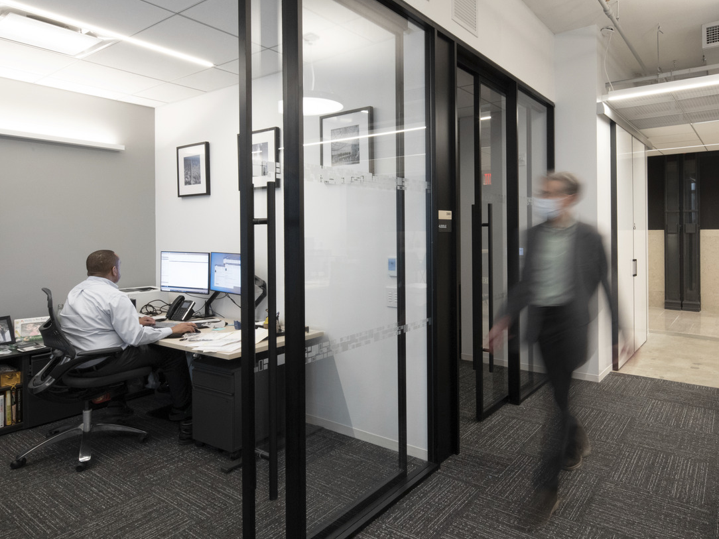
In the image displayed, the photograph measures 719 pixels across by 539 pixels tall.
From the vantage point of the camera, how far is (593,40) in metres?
3.83

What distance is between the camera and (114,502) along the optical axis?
2.53 meters

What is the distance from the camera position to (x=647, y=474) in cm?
241

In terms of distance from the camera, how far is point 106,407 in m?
3.77

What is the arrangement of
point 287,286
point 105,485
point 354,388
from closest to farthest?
point 287,286 < point 354,388 < point 105,485

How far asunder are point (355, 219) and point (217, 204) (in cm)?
244

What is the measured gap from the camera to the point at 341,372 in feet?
6.97

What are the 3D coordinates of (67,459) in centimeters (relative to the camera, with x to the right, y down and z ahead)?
(-168, 111, 307)

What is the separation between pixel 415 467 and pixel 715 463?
163cm

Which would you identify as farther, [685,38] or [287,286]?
[685,38]

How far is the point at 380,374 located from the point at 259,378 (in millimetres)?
733

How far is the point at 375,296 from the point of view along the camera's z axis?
2278 millimetres

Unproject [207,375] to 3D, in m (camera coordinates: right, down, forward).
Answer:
(-0.86, 0.61, 2.94)

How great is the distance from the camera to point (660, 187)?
7543 millimetres

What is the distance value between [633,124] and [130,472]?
499 centimetres

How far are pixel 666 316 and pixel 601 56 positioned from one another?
4.65 m

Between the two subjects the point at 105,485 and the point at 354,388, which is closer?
the point at 354,388

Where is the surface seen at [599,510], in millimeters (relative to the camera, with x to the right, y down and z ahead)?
(1087, 1093, 2118)

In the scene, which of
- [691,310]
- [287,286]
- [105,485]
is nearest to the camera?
[287,286]

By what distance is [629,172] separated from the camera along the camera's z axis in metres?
4.63

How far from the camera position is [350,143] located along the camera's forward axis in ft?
6.88

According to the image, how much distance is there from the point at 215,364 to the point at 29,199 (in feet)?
7.41

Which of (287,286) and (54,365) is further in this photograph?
(54,365)
